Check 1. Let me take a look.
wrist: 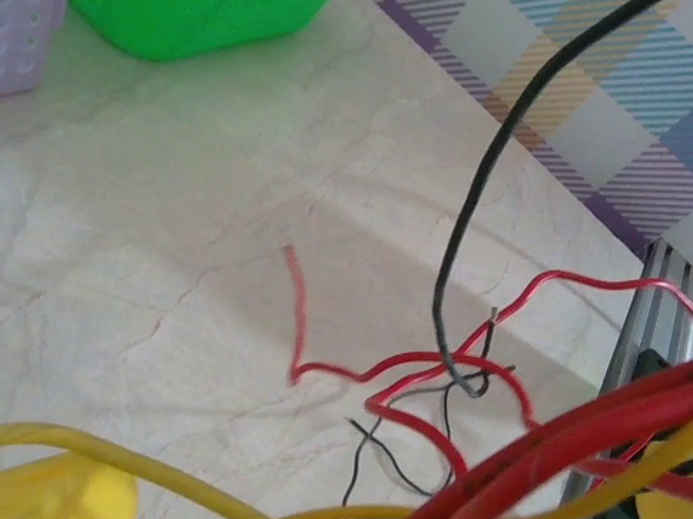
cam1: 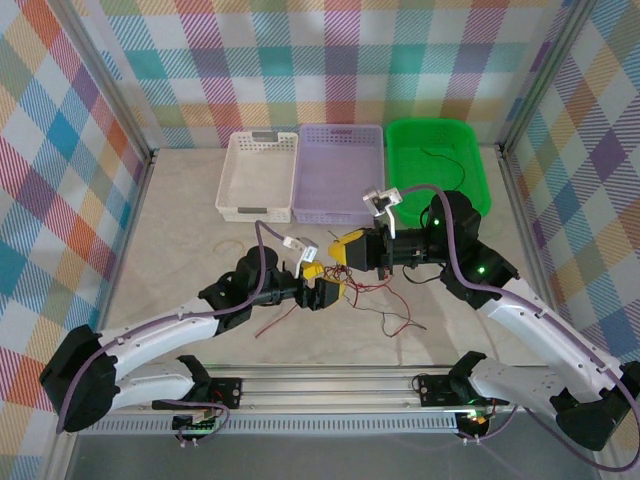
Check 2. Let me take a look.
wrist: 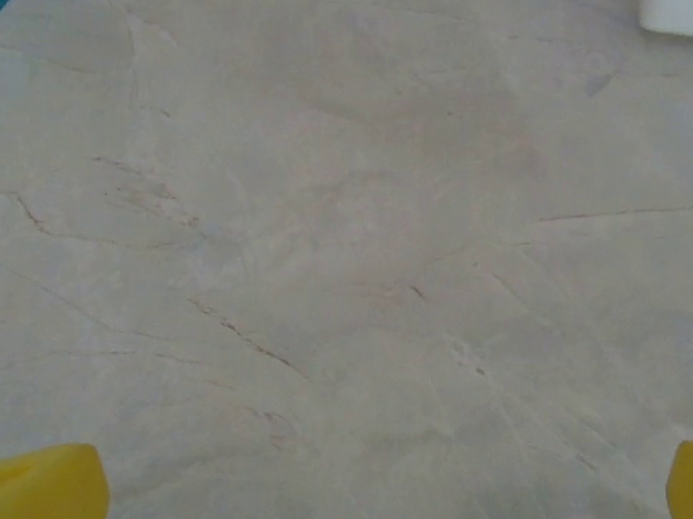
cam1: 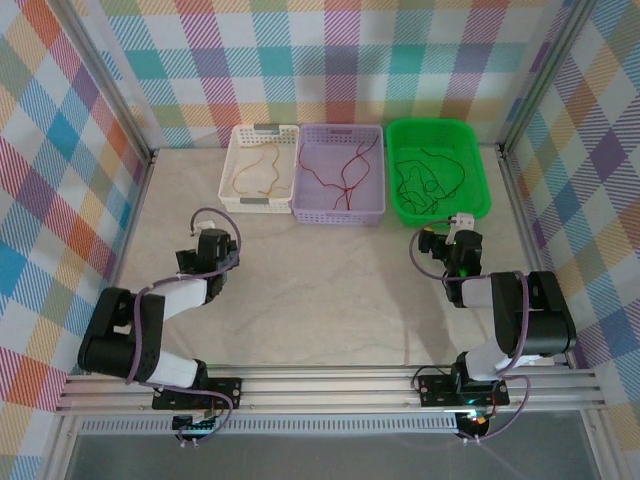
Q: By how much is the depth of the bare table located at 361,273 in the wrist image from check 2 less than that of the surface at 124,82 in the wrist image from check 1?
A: 8.1 in
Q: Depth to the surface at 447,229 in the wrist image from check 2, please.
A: ~6.3 in
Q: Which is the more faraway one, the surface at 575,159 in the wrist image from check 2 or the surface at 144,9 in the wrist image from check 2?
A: the surface at 144,9 in the wrist image from check 2
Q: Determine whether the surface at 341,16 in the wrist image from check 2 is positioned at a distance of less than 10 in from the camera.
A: yes
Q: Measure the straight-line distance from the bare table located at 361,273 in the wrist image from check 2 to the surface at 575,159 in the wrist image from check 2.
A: ~2.8 in
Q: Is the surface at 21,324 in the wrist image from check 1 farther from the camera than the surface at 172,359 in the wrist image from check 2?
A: yes
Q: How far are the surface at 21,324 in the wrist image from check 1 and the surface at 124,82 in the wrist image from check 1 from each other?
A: ~7.1 in
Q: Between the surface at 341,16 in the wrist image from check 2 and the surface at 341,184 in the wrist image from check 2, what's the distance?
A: ~3.0 in
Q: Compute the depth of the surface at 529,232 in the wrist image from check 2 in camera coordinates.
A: ~6.1 in
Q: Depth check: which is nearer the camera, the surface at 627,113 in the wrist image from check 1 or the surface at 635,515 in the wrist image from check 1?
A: the surface at 635,515 in the wrist image from check 1
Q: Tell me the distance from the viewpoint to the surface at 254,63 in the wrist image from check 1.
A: ~17.6 in
